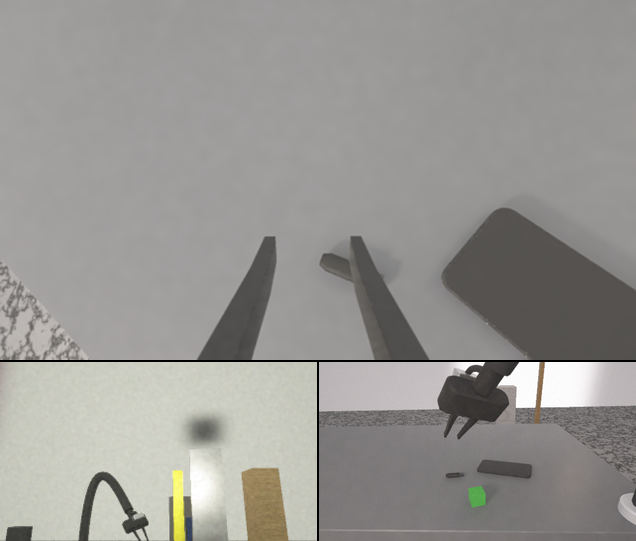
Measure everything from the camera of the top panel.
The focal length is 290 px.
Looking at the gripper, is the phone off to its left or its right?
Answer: right
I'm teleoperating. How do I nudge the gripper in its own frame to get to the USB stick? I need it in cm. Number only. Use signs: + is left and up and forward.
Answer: -1.8, -6.5, +7.1
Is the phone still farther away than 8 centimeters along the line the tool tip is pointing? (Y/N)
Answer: N
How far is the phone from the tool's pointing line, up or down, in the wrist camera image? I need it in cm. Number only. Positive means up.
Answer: -5.7
